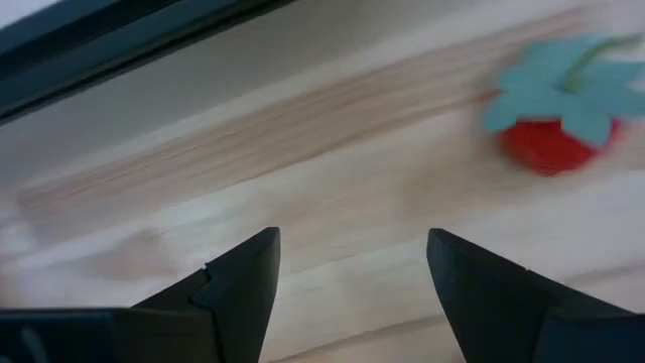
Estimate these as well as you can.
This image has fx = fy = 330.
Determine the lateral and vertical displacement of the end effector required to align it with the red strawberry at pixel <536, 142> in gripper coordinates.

Right: 0.069 meters, then up: 0.029 meters.

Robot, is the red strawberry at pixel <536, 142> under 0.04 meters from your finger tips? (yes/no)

No.

